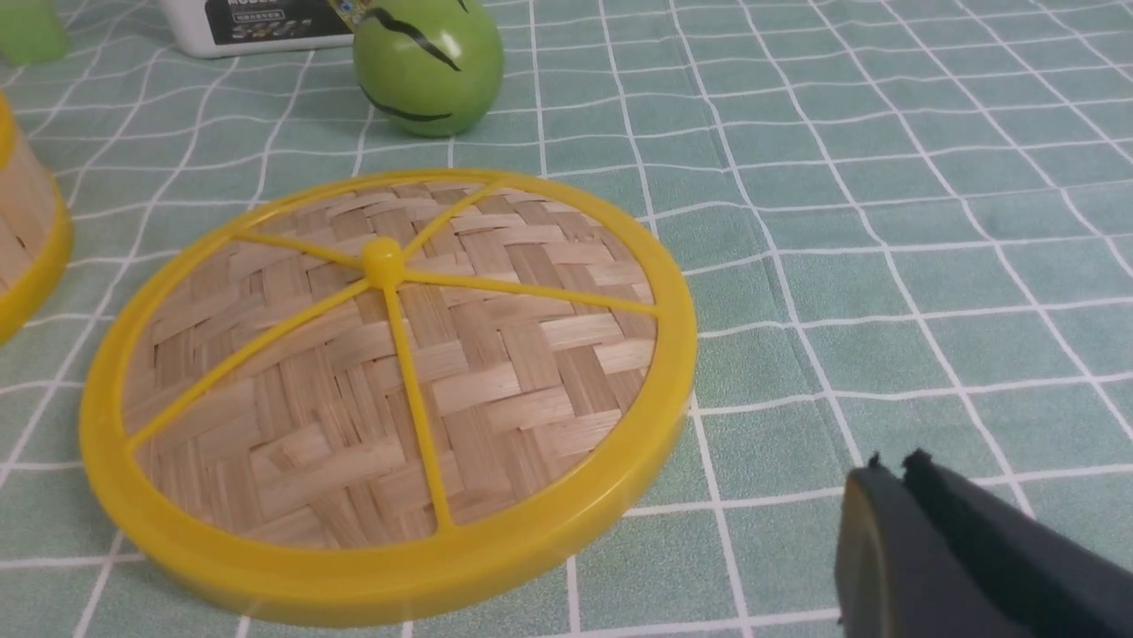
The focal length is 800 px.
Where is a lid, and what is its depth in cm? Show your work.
Position in the image: (389, 390)
Edges: (87, 471), (696, 324)
Span in the image = sqrt((696 - 87)^2 + (471 - 324)^2) = 626 px
Physical span: about 20.5 cm
Distance from the camera = focal length * physical span / span in the image = 800 * 20.5 / 626 = 26.2 cm
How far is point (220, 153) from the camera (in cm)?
42.6
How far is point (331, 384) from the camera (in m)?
0.262
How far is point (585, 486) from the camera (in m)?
0.238
